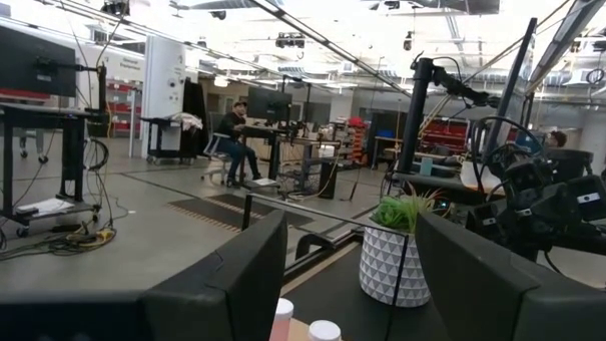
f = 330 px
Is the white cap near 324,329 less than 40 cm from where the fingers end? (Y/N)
Y
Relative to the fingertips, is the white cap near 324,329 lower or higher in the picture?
lower
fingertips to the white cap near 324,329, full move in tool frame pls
1.0 cm left; 19.1 cm down; 13.7 cm forward
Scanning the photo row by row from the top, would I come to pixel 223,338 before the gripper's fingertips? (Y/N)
N
